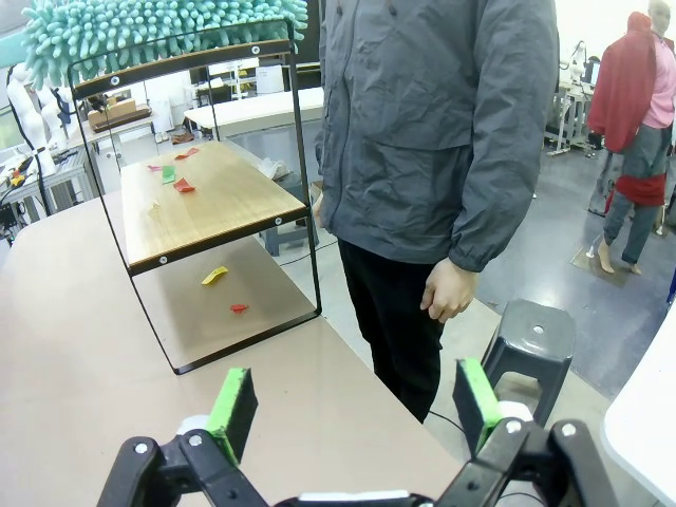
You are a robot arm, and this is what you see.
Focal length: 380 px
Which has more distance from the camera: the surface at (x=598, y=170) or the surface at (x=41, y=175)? The surface at (x=598, y=170)
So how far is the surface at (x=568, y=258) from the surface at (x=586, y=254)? Roughly 16 centimetres
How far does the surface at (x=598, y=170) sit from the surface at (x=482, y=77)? Roughly 393 centimetres
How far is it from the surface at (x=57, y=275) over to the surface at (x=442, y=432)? Roughly 119 centimetres
